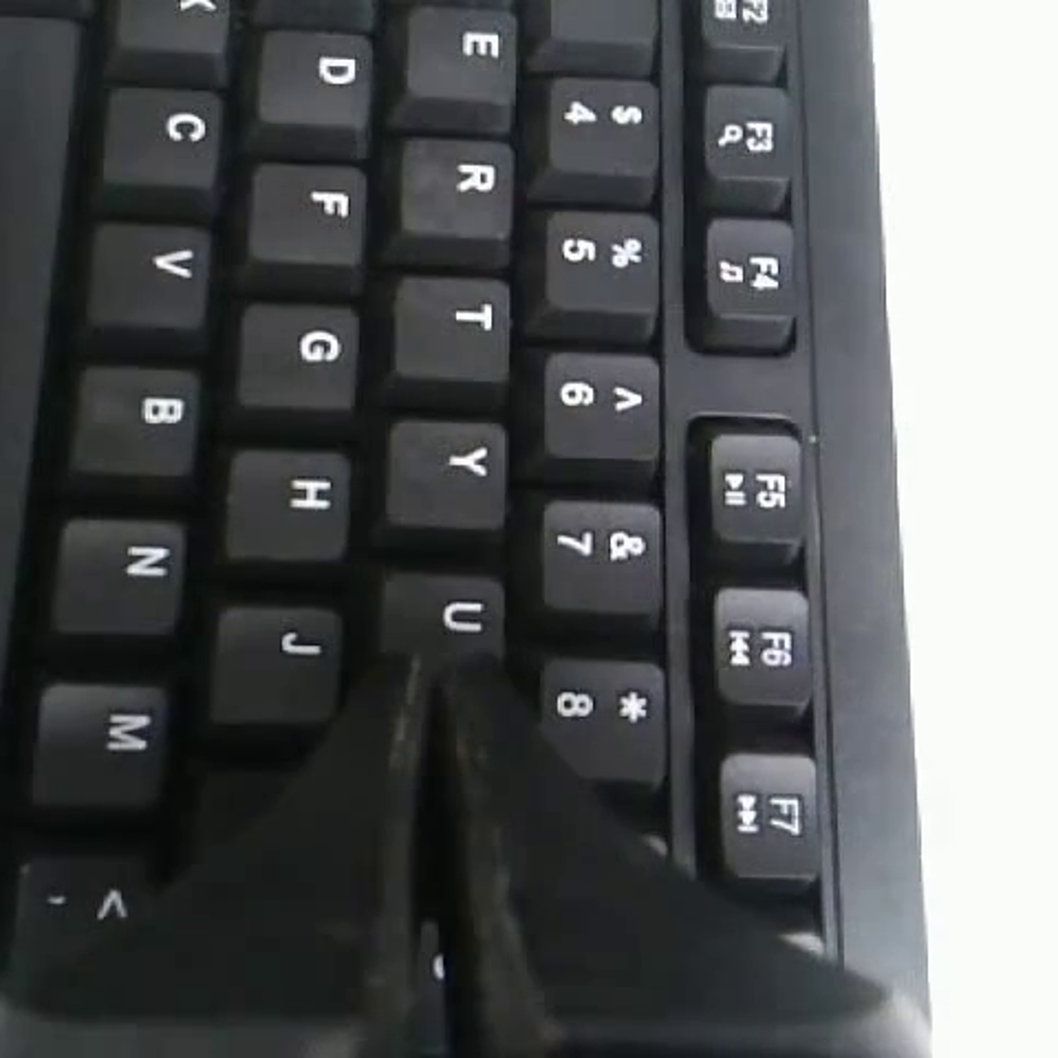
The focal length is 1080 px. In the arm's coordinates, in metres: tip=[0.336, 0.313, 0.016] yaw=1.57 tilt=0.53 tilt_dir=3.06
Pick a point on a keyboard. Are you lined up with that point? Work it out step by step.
Keyboard: at (236, 351)
Where the gripper would land: (431, 785)
Error right in the picture ≈ -0.024 m
Error up in the picture ≈ 0.051 m
Picture right, in the arm's axes = (cos(yaw), sin(yaw)) = (cos(1.57), sin(1.57)) = (0.001, 1.000)
Picture up, in the arm's axes = (-sin(yaw), cos(yaw)) = (-1.000, 0.001)
Move = error right × picture right + error up × picture up = -0.024 × (0.001, 1.000) + 0.051 × (-1.000, 0.001) = (-0.051, -0.024) m
Target = tip + move = (0.336, 0.313) + (-0.051, -0.024) = (0.285, 0.289) m
Distance to move = √((-0.051)² + (-0.024)²) = 0.056 m
Lined up (within 0.02 m)? 0.056 ≥ 0.02, so no
